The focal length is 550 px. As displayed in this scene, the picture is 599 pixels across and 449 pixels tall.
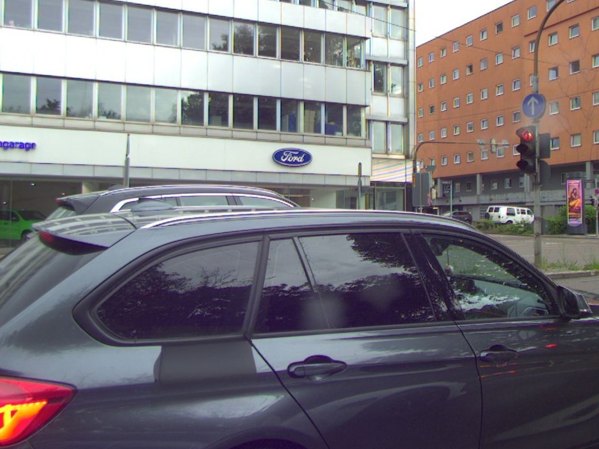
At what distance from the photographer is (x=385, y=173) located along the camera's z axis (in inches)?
1316

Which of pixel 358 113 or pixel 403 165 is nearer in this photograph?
pixel 358 113

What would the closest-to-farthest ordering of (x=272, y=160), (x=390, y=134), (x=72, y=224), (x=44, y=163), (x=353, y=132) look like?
(x=72, y=224), (x=44, y=163), (x=272, y=160), (x=353, y=132), (x=390, y=134)

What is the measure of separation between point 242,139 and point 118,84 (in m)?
6.09

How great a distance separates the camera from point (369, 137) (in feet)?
110

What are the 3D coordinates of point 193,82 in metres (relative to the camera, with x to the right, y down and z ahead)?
(-4.95, -6.35, 25.04)

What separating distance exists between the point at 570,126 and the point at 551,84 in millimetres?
5638

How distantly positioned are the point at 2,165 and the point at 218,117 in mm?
10565

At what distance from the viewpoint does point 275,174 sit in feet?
88.0

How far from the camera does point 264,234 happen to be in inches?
85.3

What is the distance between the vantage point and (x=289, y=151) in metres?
26.9

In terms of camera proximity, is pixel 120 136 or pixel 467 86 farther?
pixel 467 86

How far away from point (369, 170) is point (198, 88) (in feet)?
32.2

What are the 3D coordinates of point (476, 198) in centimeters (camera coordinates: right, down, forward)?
(2394, -344, 7555)

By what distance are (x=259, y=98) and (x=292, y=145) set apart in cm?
462

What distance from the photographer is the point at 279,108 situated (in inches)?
1161

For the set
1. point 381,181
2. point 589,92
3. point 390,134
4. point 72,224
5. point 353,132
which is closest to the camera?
point 72,224

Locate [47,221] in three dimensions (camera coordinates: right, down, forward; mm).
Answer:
(-1004, -9, 2149)

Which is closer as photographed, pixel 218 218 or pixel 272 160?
pixel 218 218

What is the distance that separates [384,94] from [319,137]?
821 centimetres

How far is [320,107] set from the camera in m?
28.0

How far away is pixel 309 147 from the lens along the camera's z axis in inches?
1083

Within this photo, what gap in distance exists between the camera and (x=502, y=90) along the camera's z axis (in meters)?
71.0
